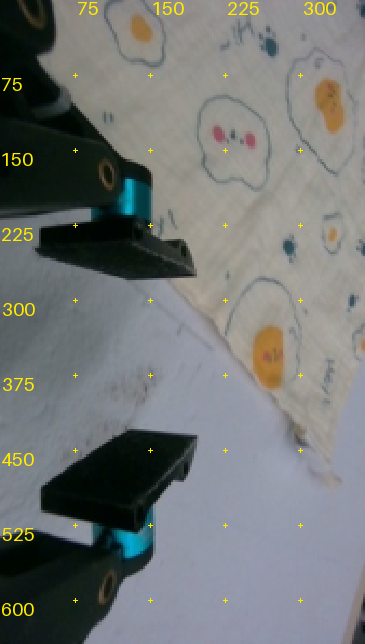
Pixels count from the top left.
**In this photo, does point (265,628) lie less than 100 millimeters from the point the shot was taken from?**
no

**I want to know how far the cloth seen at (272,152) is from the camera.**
196 millimeters

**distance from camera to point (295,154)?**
209 millimeters

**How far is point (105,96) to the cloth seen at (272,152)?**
105 millimeters

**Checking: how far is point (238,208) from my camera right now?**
181 millimeters

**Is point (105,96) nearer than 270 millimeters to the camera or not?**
yes

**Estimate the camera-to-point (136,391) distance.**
149 millimeters

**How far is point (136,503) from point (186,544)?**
129 millimeters

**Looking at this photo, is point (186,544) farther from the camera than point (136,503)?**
yes

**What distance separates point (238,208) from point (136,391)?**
111 millimeters

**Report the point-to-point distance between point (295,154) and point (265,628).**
303 millimeters

